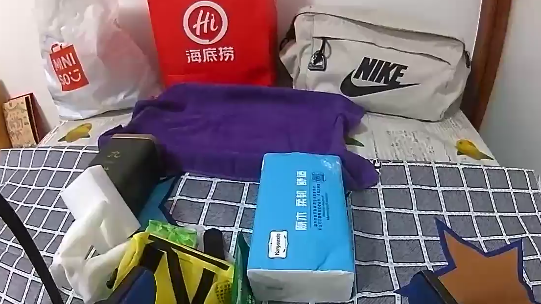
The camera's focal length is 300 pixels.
The tissue pack is approximately 9 cm in width.
From the lens, the red bag is about 46 cm away.
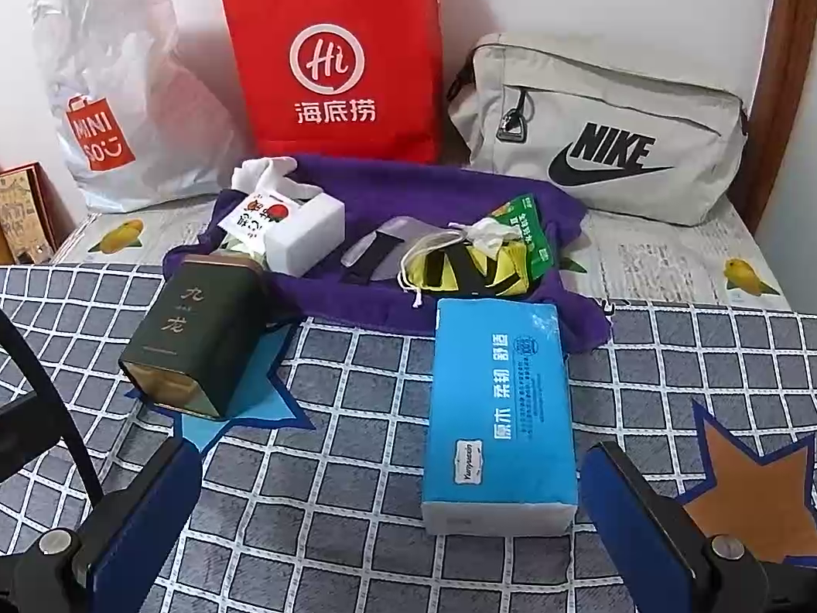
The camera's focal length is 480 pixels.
The blue tissue pack is approximately 8 cm in width.
From the lens, the grey Nike bag is about 44 cm away.
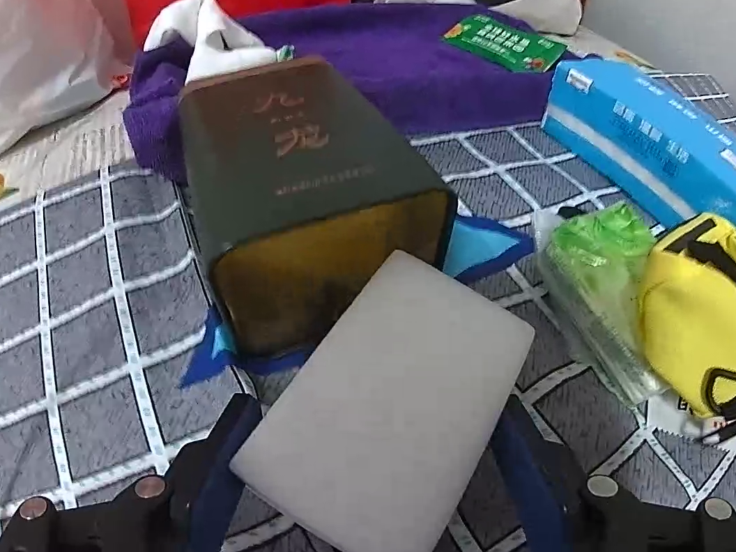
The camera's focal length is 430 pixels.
The white foam sponge block is approximately 5 cm in width.
From the lens, the white cloth seen at (225, 48) is about 26 cm away.
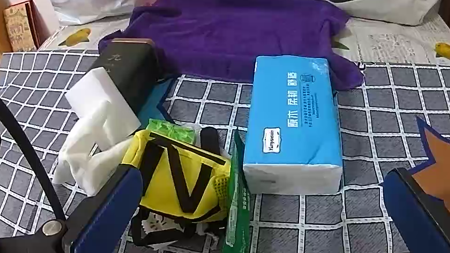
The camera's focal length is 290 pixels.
From the lens, the tissue pack is about 24 cm away.
